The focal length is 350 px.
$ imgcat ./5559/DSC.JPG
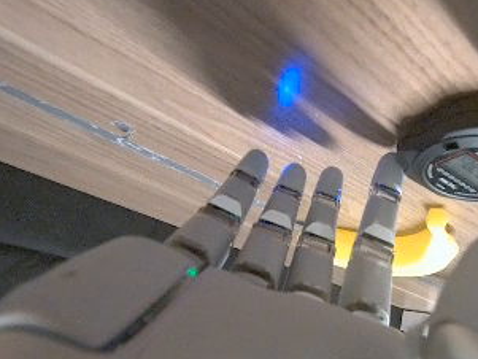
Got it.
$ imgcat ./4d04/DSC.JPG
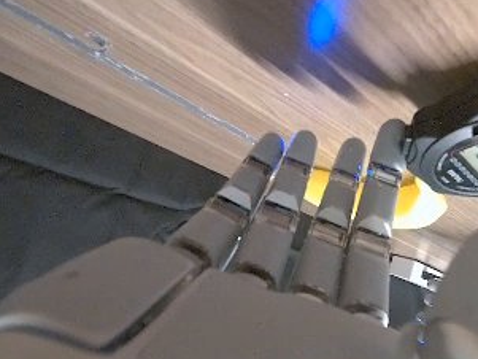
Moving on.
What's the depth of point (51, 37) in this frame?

around 30.6 cm

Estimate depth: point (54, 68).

around 38.6 cm

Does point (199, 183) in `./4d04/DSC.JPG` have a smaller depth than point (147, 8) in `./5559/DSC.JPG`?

no

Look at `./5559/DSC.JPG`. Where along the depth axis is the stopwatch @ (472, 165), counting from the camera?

around 12.4 cm

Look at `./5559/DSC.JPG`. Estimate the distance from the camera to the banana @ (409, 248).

around 27.3 cm

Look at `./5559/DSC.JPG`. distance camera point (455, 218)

around 23.0 cm

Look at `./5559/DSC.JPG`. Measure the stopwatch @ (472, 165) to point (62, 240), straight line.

around 50.2 cm

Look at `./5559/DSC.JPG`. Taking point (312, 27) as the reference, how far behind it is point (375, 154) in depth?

around 5.9 cm

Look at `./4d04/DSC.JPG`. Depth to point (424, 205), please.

around 24.3 cm

